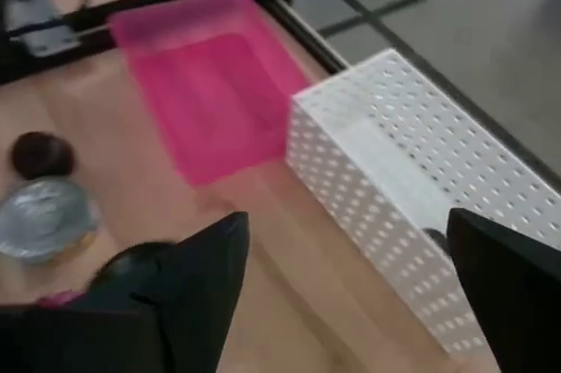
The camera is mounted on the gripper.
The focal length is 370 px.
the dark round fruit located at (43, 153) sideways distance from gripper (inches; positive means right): -11.6
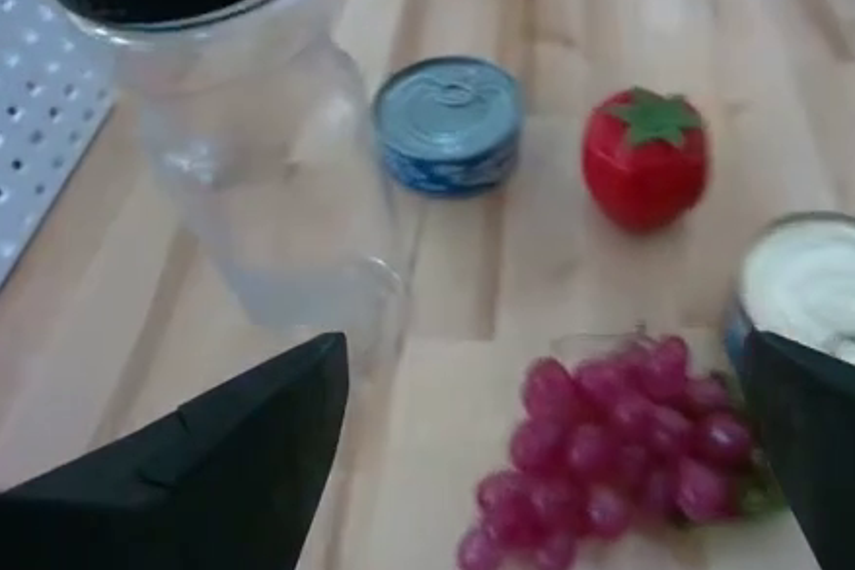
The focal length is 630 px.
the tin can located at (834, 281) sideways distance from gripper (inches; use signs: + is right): 5.3
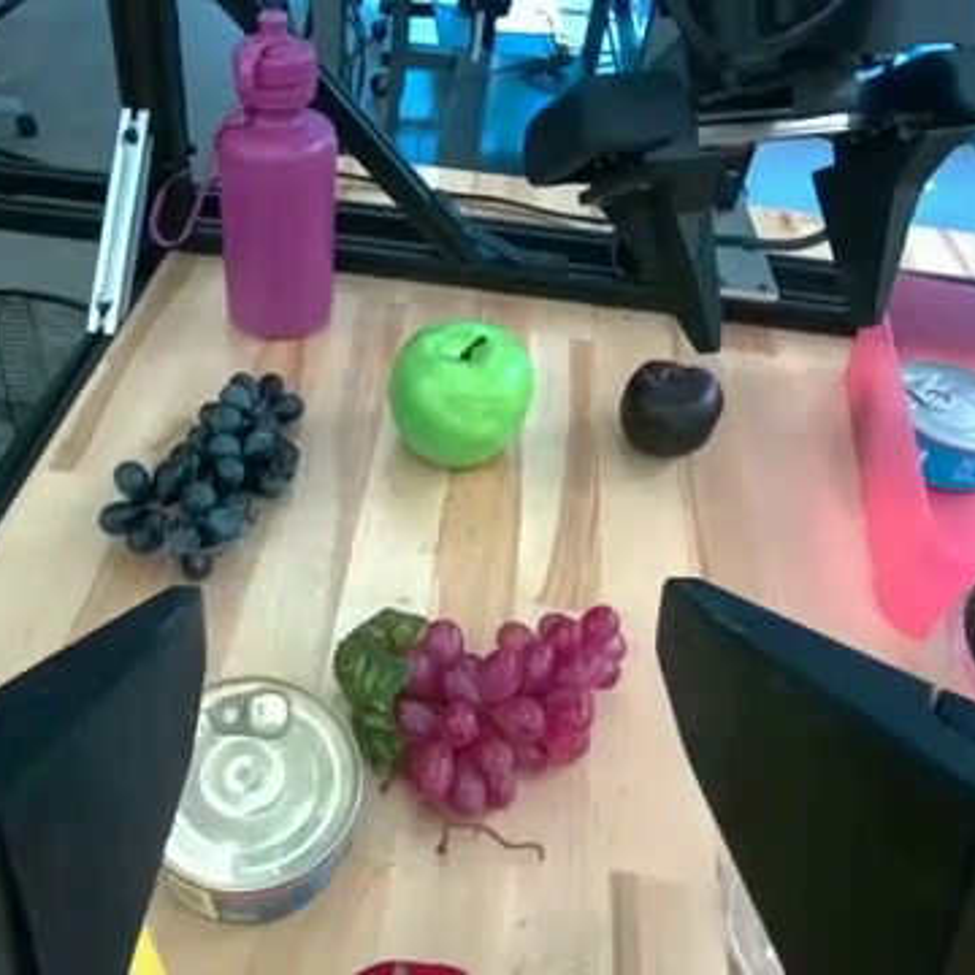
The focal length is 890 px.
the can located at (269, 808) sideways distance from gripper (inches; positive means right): -1.9
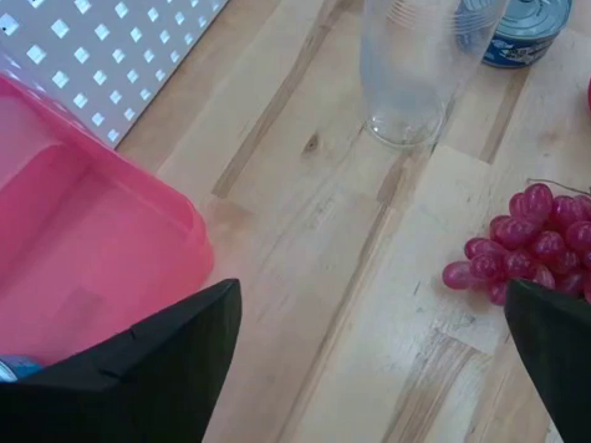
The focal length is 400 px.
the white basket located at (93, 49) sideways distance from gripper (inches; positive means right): -6.4
